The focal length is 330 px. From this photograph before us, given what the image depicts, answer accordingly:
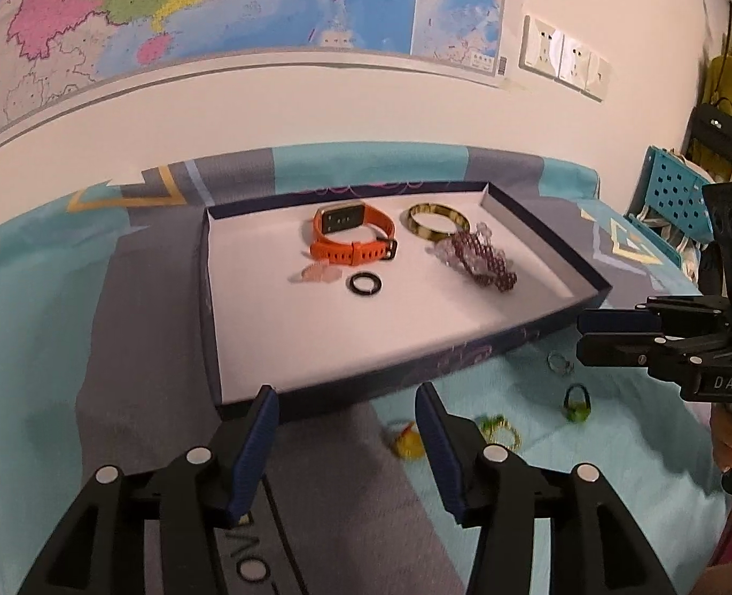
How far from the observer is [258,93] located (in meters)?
0.278

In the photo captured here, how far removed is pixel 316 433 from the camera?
0.149 meters

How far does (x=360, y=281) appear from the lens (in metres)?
0.232

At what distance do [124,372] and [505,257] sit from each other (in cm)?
30.2

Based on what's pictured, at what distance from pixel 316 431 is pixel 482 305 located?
5.80 inches

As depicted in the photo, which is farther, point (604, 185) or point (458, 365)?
point (604, 185)

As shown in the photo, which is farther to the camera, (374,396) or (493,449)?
(374,396)

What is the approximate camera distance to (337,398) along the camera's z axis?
0.150 meters

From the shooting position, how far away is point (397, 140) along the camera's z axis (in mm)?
371

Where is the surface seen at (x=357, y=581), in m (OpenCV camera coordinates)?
(-0.001, 0.117, 0.098)

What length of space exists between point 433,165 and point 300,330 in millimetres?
297

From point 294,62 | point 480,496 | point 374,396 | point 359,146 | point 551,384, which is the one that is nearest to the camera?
point 480,496

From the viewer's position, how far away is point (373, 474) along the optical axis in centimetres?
13.8

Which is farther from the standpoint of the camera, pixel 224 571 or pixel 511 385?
pixel 511 385

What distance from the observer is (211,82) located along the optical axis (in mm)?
250

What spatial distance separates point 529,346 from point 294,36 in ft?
1.152

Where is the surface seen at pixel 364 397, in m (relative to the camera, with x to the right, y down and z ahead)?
(-0.001, 0.050, 0.159)

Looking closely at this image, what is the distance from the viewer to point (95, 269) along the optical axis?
0.215 metres

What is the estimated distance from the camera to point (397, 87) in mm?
326

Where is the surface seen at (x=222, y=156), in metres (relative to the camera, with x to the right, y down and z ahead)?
(-0.147, -0.149, 0.297)

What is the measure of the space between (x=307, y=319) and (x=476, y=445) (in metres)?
0.140

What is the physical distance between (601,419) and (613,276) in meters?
0.202

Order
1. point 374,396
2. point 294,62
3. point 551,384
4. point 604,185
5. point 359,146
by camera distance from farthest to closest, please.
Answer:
1. point 604,185
2. point 359,146
3. point 294,62
4. point 551,384
5. point 374,396
